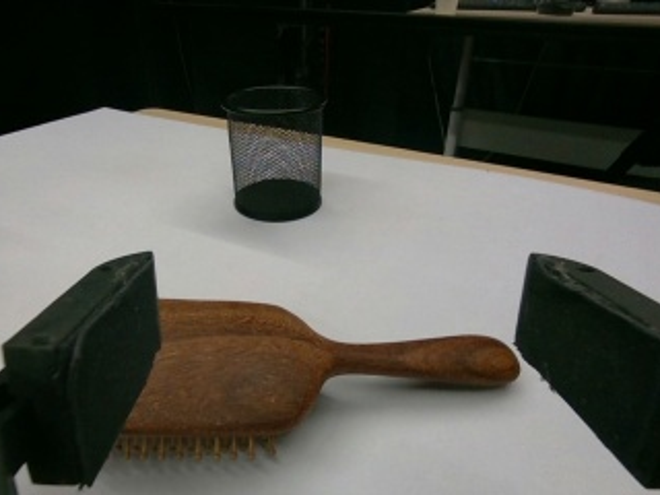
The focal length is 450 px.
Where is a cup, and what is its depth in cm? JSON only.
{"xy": [273, 112], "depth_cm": 34.4}
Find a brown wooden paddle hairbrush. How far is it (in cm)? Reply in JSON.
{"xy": [246, 364], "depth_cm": 19.8}
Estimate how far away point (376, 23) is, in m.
1.343
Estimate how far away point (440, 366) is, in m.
0.221
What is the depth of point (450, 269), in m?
0.331
